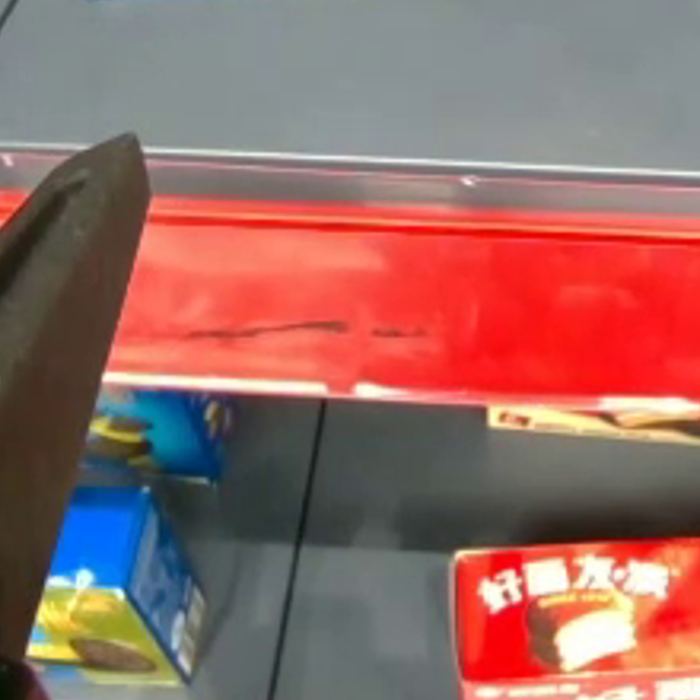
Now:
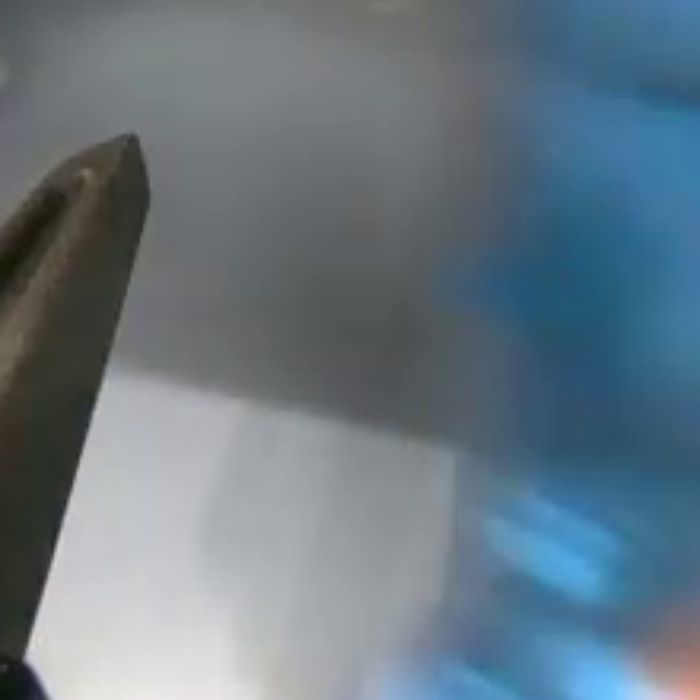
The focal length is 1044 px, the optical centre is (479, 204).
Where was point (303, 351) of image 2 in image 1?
out of view
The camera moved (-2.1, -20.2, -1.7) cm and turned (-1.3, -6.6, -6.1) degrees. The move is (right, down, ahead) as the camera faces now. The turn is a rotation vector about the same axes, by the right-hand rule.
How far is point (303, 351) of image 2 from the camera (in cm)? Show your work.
In image 1: out of view, so can't triangulate
Depth ≈ 33.4 cm
